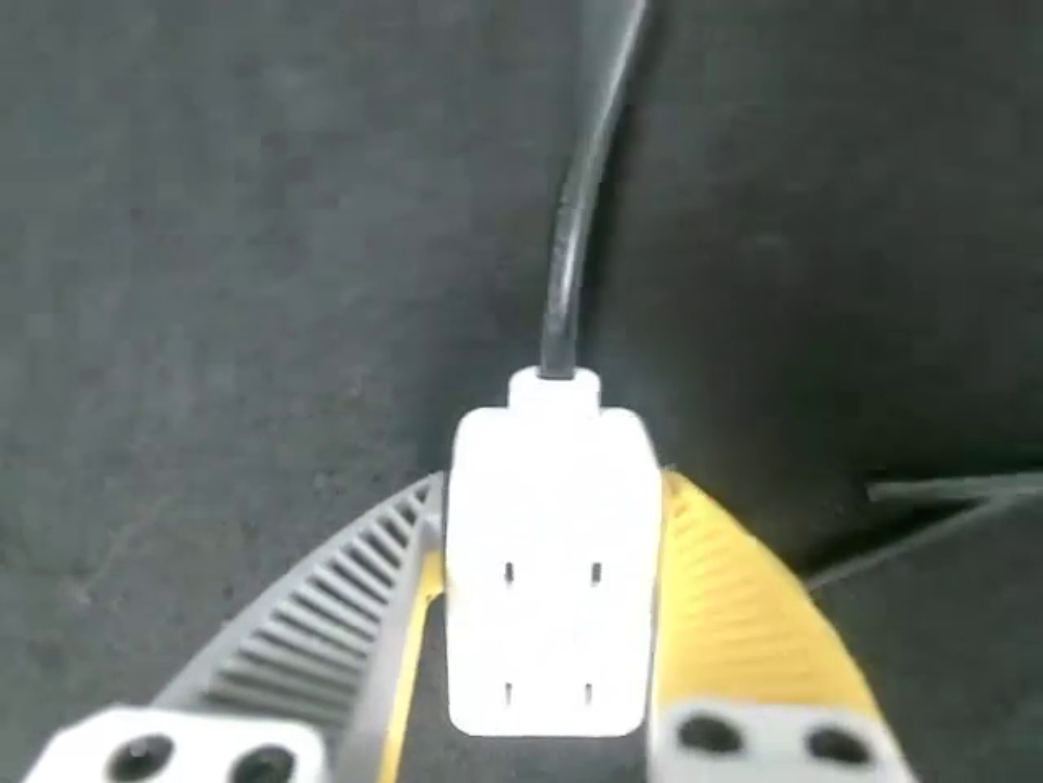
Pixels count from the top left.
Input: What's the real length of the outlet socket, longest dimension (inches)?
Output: 2.0 in
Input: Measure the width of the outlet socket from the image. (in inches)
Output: 1.1 in
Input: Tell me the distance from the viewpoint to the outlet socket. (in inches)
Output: 3.6 in
